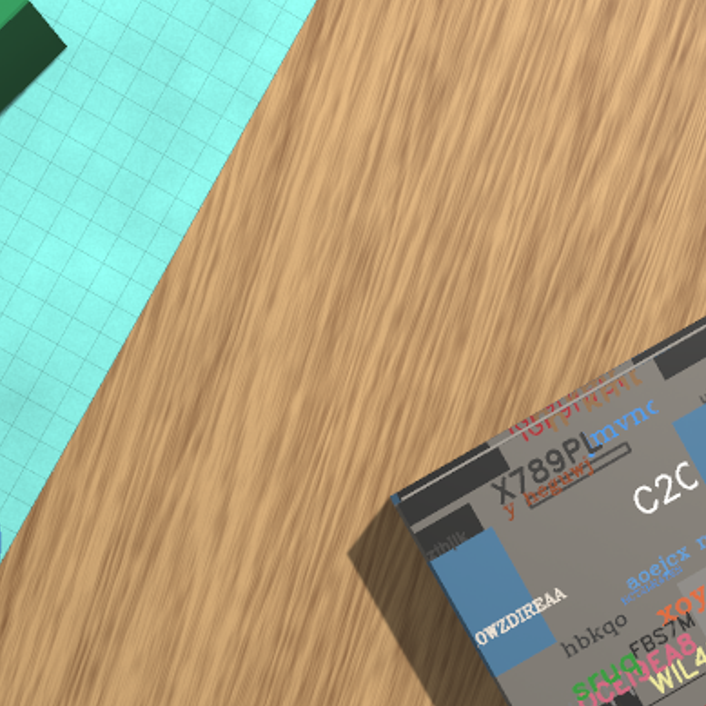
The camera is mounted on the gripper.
**Question:** How far does the book near (690, 585) lie from the point of view of this shot in inches? Format: JSON
**Answer:** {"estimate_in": 9.1}

**Question:** Does the spot at pixel (507, 505) sit beyond the 6 inches mark from the camera? Format: JSON
**Answer:** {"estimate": true}

**Question:** In three-dimensional space, how far apart are the book near (690, 585) and the spot at pixel (89, 178) in inches? Format: JSON
**Answer:** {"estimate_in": 7.8}

**Question:** what is distance of the spot at pixel (643, 427) to the camera
(in inches) Format: JSON
**Answer:** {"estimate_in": 9.1}

**Question:** Distance of the spot at pixel (592, 436) from the lens in inches? Format: JSON
**Answer:** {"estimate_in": 9.1}

